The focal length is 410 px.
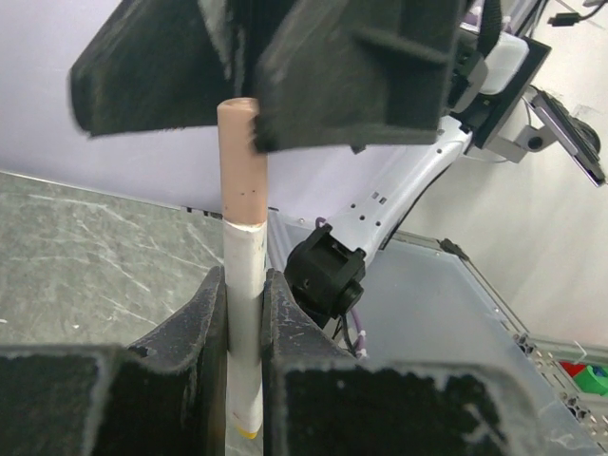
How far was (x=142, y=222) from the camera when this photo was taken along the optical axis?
1.922ft

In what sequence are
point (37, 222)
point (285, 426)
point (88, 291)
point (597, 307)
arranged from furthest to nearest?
point (597, 307) > point (37, 222) > point (88, 291) > point (285, 426)

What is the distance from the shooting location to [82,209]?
552mm

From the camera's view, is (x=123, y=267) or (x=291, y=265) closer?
(x=291, y=265)

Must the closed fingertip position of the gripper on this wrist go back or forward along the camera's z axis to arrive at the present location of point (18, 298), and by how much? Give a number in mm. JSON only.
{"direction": "forward", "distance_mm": 252}

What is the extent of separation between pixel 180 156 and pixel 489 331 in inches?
24.33

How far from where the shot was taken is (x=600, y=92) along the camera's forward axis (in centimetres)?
104.2

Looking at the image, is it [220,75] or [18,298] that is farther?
[18,298]

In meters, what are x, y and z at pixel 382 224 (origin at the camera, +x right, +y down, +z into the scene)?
(0.084, -0.004, 0.454)

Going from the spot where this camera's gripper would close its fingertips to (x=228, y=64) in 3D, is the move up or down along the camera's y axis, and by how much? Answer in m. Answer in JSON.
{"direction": "up", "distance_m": 0.066}

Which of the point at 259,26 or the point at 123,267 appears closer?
the point at 259,26

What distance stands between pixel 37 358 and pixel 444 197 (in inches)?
44.52

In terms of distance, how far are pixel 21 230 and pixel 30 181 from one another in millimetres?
111

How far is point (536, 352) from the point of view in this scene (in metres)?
0.74

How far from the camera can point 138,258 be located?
1.715 ft

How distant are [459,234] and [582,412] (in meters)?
0.59

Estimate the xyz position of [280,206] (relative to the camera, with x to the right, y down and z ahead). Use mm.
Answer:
(-45, -40, 776)

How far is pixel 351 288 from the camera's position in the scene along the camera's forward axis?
1.480 feet

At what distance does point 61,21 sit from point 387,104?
567 mm

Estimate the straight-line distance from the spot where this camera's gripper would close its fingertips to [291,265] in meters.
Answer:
0.32

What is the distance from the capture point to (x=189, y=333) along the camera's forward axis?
0.08 m

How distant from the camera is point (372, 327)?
62.0cm

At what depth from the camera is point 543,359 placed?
2.419ft

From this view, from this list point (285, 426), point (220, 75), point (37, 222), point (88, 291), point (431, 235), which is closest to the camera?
point (285, 426)

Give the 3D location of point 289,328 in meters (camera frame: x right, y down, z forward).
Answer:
(-0.003, 0.022, 0.090)

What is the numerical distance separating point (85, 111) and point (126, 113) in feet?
0.03

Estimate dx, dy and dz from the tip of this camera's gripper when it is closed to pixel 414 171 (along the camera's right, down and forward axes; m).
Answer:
(0.140, -0.081, 0.318)
